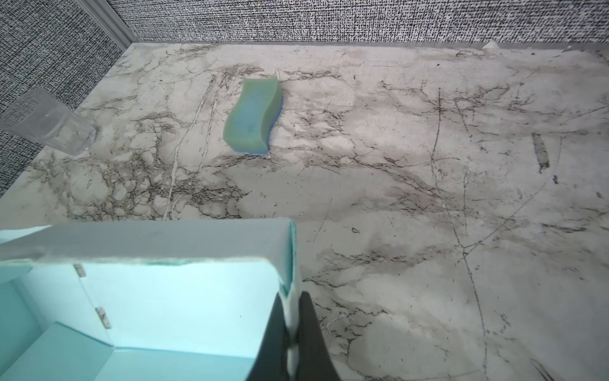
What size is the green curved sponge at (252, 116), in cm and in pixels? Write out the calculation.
Real size ≈ 11.1 cm
Endpoints: (242, 152), (264, 78)
Size in the image = sqrt((264 - 242)^2 + (152 - 78)^2) = 77 px
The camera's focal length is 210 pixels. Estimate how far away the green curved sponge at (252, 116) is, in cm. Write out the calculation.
Distance = focal length * real size / size in the image = 210 * 11.1 / 77 = 30.3 cm
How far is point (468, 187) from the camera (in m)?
0.22
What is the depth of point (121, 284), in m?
0.12
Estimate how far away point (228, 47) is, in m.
0.44
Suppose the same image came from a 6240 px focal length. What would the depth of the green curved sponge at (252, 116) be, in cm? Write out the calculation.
Distance = focal length * real size / size in the image = 6240 * 11.1 / 77 = 899.5 cm
